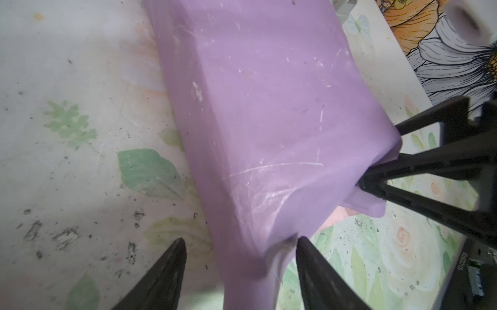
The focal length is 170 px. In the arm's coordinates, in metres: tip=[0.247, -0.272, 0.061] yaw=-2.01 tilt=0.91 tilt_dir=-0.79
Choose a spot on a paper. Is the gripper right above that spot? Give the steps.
Paper: pixel (268, 107)
Where the gripper would land: (240, 249)
Error right in the picture ≈ 0.002 m
Error up in the picture ≈ 0.065 m
Picture right, in the arm's axes = (cos(yaw), sin(yaw)) = (cos(-2.01), sin(-2.01)) = (-0.425, -0.905)
Picture up, in the arm's axes = (-sin(yaw), cos(yaw)) = (0.905, -0.425)
Move = error right × picture right + error up × picture up = 0.002 × (-0.425, -0.905) + 0.065 × (0.905, -0.425) = (0.058, -0.029) m
Goal = tip + move = (0.247, -0.272) + (0.058, -0.029) = (0.305, -0.301) m
Length of the move = √(0.058² + (-0.029)²) = 0.065 m
Lined up (within 0.02 m)? 0.065 ≥ 0.02, so no
